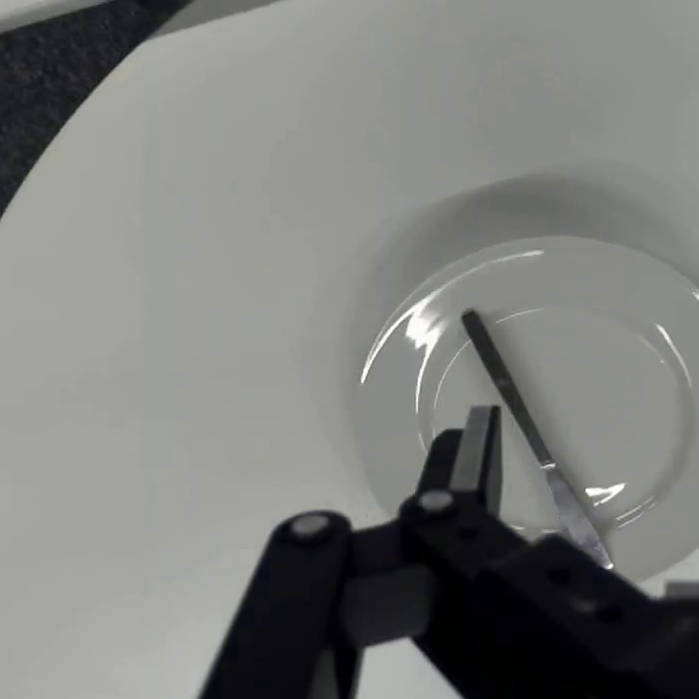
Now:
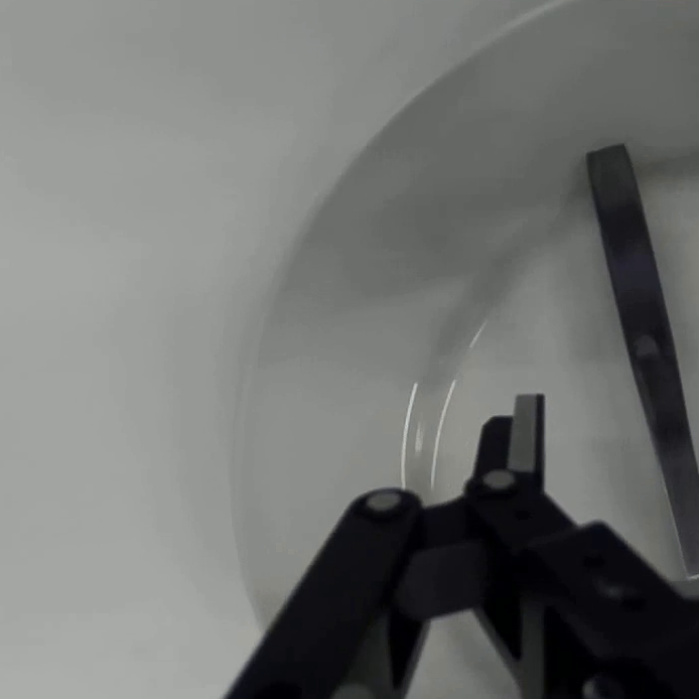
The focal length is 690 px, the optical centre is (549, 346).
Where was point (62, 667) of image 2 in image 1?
hidden
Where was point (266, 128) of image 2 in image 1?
[337, 318]
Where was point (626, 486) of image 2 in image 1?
[511, 429]
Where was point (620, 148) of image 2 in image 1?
[473, 312]
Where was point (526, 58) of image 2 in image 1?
[427, 288]
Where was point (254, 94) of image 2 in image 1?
[329, 306]
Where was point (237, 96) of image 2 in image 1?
[323, 308]
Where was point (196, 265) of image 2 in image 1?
[323, 373]
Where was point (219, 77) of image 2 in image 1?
[314, 303]
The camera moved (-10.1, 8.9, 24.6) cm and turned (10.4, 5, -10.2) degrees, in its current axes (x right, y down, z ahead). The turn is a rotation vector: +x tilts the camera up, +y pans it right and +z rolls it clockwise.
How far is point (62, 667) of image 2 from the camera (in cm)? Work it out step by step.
In image 1: hidden, so can't triangulate
Depth by eye ≈ 19.7 cm
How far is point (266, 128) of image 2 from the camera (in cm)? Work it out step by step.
In image 1: (337, 318)
Lens distortion: small
Corrected for the turn = (337, 318) rotated by (-10.4, -5, 10.2) degrees = (266, 400)
Shift in y = 400 - 128 = 272 px
Pixels from centre = 400 - 346 = 54 px
Depth = (focal length × move down - pixels from centre × move ahead) / shift = (690 × 8.9 - 54 × 24.6) / 272 = (6141 - 1328.4) / 272 = 4812.6 / 272 = 17.7 cm
